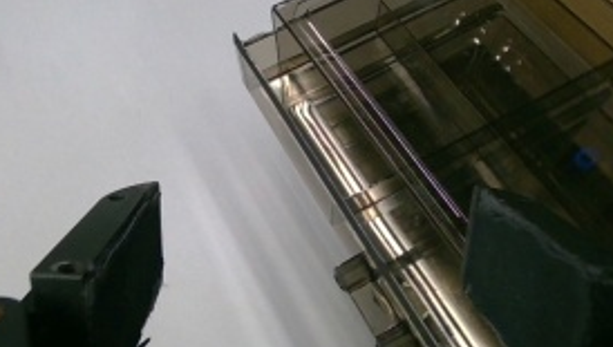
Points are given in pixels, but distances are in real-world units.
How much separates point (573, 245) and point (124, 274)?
2.73 inches

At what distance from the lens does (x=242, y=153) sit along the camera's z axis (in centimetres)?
27.9

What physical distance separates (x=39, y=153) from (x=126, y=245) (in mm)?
251

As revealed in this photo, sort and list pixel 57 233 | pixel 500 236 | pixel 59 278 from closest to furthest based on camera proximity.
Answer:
pixel 59 278, pixel 500 236, pixel 57 233

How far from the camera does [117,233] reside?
0.249ft

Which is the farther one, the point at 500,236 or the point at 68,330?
the point at 500,236

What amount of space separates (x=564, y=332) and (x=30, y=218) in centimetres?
27.6

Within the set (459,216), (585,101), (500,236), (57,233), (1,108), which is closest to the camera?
(500,236)

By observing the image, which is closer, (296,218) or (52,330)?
(52,330)

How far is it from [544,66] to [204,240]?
0.191m

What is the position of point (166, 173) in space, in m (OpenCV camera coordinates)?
(-0.081, 0.000, 0.276)

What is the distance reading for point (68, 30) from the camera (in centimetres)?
33.1

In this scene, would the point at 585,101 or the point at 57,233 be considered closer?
the point at 585,101

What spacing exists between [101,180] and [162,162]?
0.037m

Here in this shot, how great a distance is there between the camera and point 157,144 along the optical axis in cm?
28.5

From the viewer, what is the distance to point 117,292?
7.3 cm

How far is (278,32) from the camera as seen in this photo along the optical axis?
0.191m

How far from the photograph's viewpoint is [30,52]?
1.062 ft

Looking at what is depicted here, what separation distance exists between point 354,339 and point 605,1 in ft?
0.592

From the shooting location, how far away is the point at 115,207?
8.5 centimetres

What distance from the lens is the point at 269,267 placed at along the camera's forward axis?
0.815 ft

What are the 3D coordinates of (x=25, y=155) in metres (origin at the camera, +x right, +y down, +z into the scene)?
(-0.173, -0.011, 0.286)

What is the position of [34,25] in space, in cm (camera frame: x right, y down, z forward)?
(-19.6, -10.7, 33.5)
